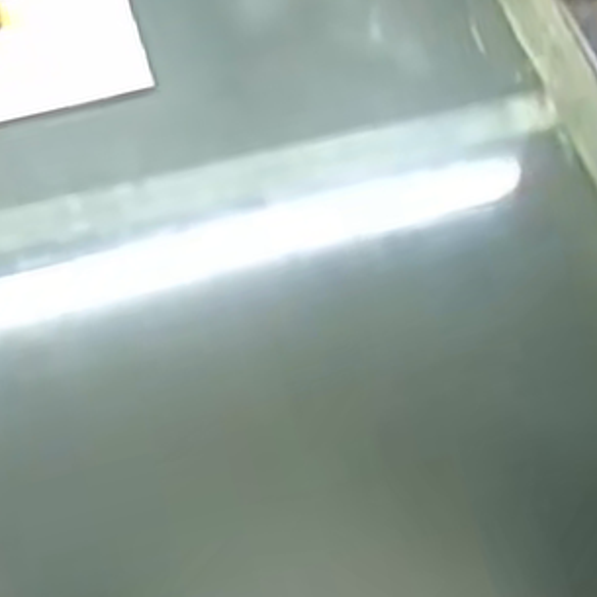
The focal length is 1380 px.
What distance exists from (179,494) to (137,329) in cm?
9.2

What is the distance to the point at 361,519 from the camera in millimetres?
658

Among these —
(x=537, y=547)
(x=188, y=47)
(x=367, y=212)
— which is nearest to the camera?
(x=537, y=547)

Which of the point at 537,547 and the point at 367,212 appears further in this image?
the point at 367,212

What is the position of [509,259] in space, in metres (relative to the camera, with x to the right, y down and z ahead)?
(0.111, -0.021, 0.737)

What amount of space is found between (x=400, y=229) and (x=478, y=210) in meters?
0.045

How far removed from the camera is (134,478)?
65.7cm

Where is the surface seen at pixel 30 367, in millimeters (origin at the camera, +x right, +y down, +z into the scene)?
(-134, 34, 685)

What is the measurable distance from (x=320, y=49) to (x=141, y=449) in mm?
326

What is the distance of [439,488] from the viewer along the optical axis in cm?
66.6

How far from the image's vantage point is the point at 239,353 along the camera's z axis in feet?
2.298

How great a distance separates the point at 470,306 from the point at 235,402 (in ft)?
0.440

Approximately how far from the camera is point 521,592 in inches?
25.21

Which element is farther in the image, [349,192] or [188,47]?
[188,47]

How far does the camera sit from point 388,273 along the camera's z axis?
728mm

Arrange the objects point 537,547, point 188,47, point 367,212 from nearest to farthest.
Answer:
point 537,547, point 367,212, point 188,47

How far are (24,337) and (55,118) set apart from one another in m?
0.157

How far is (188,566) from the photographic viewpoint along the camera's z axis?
2.096 ft

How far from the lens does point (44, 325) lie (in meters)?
0.698

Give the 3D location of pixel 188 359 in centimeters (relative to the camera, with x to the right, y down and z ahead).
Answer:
(-5.5, 3.0, 69.5)

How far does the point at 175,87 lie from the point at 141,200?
0.289 ft

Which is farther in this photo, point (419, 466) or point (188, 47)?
point (188, 47)

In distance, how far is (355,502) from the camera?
66.2 cm
